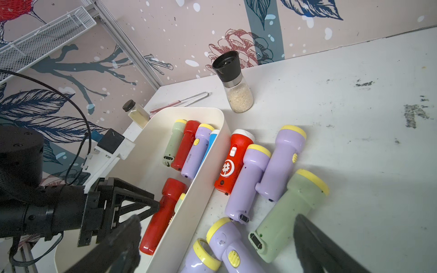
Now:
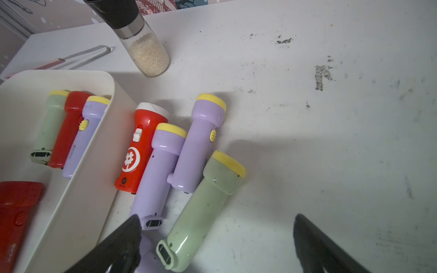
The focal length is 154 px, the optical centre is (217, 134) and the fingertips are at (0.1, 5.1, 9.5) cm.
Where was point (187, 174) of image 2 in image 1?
[273, 185]
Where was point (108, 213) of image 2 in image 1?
[205, 207]
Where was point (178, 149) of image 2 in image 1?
[264, 165]
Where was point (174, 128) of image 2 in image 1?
[262, 148]
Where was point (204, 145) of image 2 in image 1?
[287, 165]
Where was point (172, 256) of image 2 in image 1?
[263, 244]
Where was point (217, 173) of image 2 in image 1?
[302, 185]
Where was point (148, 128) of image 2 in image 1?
[241, 147]
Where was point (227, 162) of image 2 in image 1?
[311, 178]
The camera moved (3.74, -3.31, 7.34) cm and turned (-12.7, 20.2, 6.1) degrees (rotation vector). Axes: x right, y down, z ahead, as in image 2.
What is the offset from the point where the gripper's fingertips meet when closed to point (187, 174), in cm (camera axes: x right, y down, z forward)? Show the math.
In image 1: (273, 185)
Lens distortion: small
Corrected for the turn = (273, 185) rotated by (12.7, -20.2, -6.1) degrees = (218, 144)
Parallax in x = 218 − 187 = 31 px
Pixels from centre = 218 − 217 = 1 px
Depth = (focal length × move right − pixels from centre × move ahead) / parallax = (154 × 3.74 − 1 × 7.34) / 31 = (575.96 − 7.34) / 31 = 568.62 / 31 = 18.3 cm
Right of the camera ≈ -3.5 cm
Down from the camera ≈ 4.5 cm
From the fingertips = (right, down, depth) − fingertips = (-3.5, 4.5, 18.3) − (0.1, 5.1, 9.5) = (-3.6, -0.6, 8.8) cm
Between the fingers? no
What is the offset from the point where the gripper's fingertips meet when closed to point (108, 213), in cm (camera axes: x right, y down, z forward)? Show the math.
In image 1: (205, 207)
Lens distortion: small
Corrected for the turn = (205, 207) rotated by (12.7, -20.2, -6.1) degrees = (156, 176)
Parallax in x = 156 − 108 = 48 px
Pixels from centre = 156 − 217 = -61 px
Depth = (focal length × move right − pixels from centre × move ahead) / parallax = (154 × 3.74 − (-61) × 7.34) / 48 = (575.96 − (-447.74)) / 48 = 1023.7 / 48 = 21.3 cm
Right of the camera ≈ -15.1 cm
Down from the camera ≈ 10.1 cm
From the fingertips = (right, down, depth) − fingertips = (-15.1, 10.1, 21.3) − (0.1, 5.1, 9.5) = (-15.2, 5.0, 11.8) cm
Between the fingers? no
